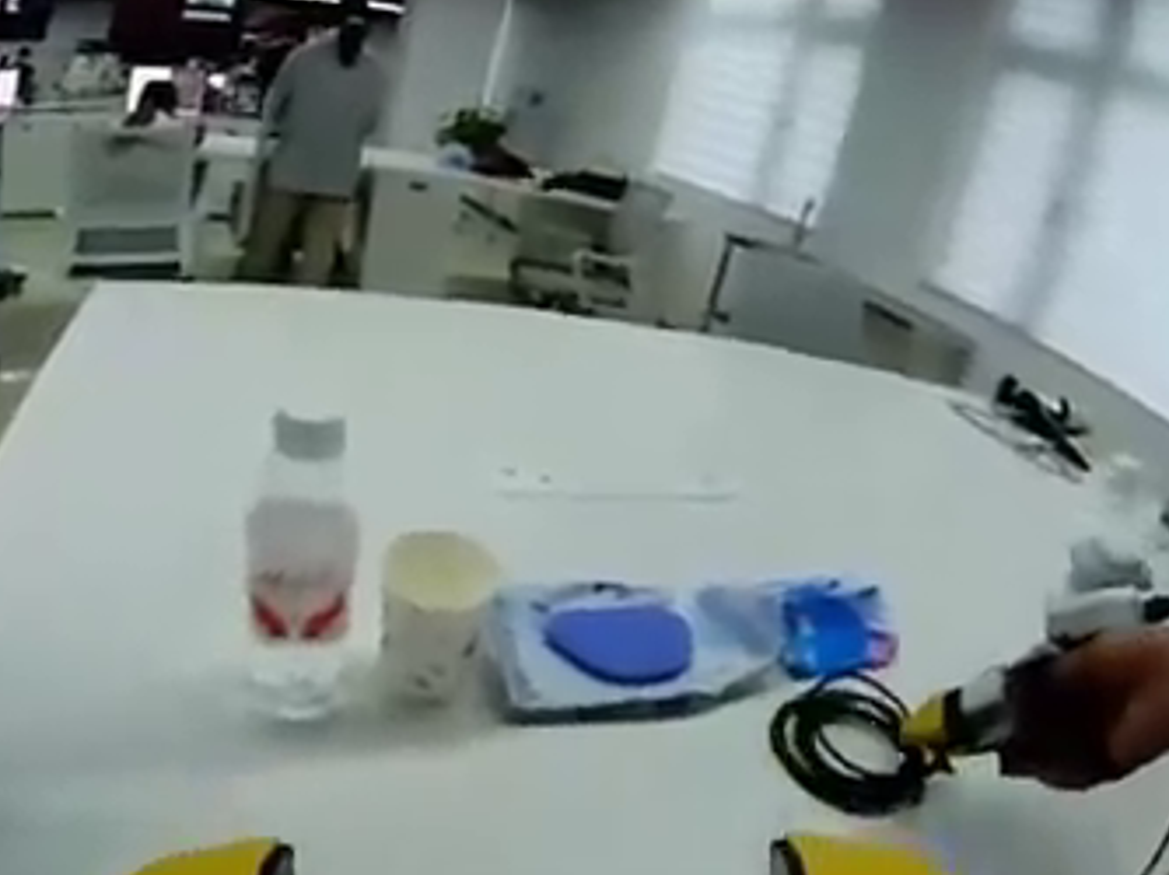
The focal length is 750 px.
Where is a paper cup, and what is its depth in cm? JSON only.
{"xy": [442, 579], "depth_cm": 40.9}
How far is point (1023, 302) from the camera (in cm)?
234.5
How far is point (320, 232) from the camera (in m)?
2.743
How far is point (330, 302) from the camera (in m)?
1.044
